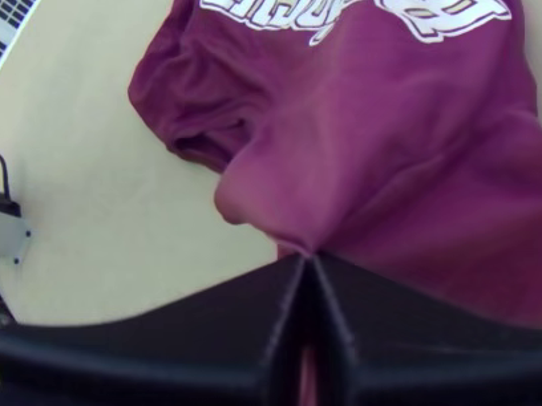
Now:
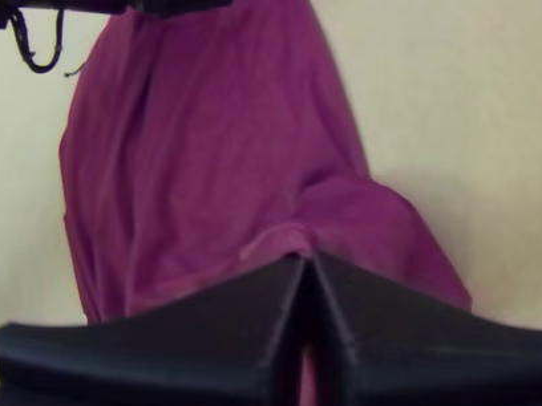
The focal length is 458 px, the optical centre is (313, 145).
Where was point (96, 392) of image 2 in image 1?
on the gripper
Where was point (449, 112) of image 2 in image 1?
out of view
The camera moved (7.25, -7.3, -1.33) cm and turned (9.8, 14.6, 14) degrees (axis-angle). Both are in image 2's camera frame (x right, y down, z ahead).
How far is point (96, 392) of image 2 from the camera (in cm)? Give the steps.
Same point in image 1: it moves with the camera, so can't triangulate
Depth ≈ 3.6 cm
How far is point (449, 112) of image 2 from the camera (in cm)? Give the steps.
Same point in image 1: out of view, so can't triangulate
Depth ≈ 35.2 cm
